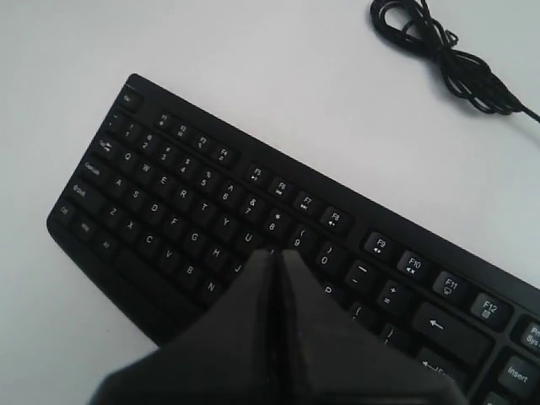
In this picture, how far from the camera is the keyboard at (173, 194) (cm)? Digits only.

28.3

quick check: the keyboard at (173, 194) left or right of the tool tip

left

